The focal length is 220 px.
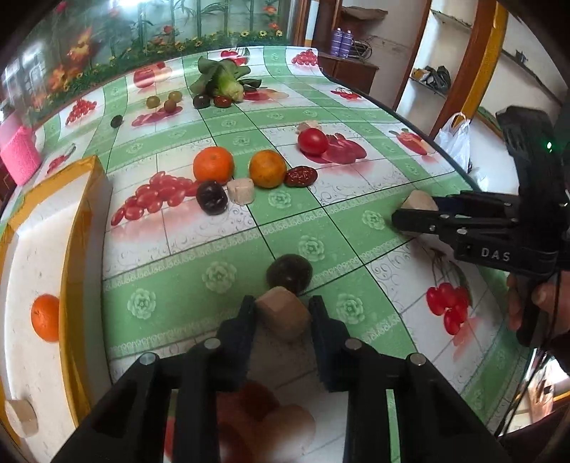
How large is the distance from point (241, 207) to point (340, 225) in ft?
0.26

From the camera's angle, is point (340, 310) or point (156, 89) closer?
point (340, 310)

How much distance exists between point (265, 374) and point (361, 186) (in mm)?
181

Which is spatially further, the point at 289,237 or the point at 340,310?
the point at 289,237

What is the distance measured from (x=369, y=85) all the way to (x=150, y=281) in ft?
5.66

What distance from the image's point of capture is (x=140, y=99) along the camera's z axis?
303 millimetres

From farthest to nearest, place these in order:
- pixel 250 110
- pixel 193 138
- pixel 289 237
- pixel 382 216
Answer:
pixel 250 110 → pixel 193 138 → pixel 382 216 → pixel 289 237

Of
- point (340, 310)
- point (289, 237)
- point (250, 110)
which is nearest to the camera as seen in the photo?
point (340, 310)

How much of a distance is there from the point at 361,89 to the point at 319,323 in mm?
1672

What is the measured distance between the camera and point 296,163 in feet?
0.68

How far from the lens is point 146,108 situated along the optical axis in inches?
10.98

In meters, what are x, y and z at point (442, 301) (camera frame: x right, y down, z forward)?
(0.131, 0.045, 0.138)

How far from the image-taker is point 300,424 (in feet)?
0.30

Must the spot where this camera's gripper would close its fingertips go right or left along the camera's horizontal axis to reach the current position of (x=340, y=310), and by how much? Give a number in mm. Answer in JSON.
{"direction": "right", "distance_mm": 38}

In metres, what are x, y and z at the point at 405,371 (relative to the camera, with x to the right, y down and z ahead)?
(0.046, 0.047, 0.062)

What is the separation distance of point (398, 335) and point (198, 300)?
0.13 metres

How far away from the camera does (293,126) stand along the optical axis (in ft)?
0.83

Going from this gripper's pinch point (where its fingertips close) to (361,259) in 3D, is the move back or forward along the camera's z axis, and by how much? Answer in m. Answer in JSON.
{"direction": "forward", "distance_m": 0.023}

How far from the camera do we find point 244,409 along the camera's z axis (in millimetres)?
92

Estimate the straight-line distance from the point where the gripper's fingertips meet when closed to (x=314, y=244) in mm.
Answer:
50

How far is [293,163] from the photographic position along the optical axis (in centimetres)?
20.6

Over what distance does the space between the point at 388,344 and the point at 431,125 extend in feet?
4.47

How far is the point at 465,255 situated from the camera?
0.327ft

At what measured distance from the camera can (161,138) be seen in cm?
21.6

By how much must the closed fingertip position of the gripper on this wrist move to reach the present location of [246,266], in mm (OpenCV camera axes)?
(-22, -21, 11)

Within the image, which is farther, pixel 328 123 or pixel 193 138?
pixel 328 123

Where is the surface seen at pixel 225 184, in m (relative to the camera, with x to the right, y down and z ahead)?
(-0.047, -0.051, 0.174)
